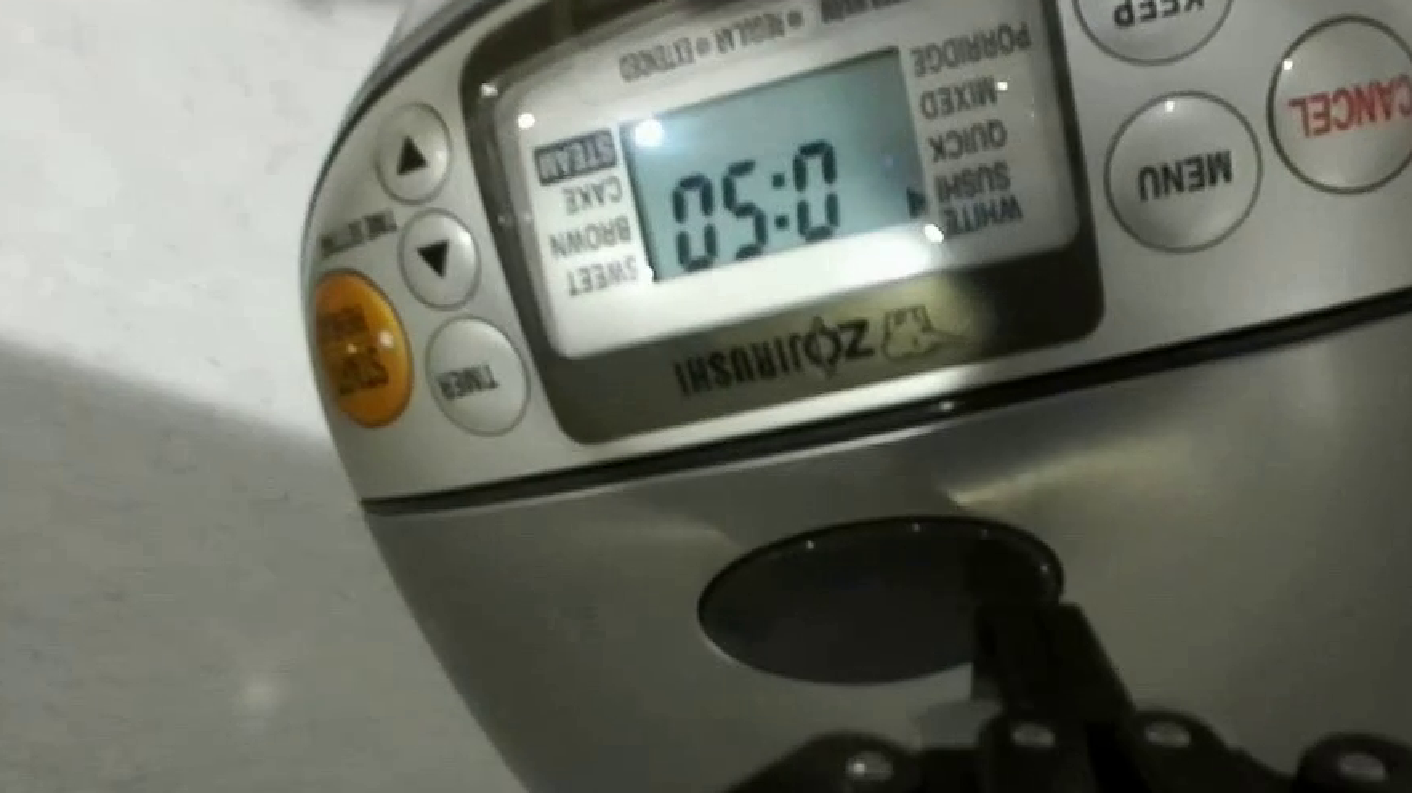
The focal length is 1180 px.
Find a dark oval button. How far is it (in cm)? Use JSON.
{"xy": [842, 606], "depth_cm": 18.9}
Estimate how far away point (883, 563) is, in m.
0.18
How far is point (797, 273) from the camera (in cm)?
16.9
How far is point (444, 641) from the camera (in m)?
0.22
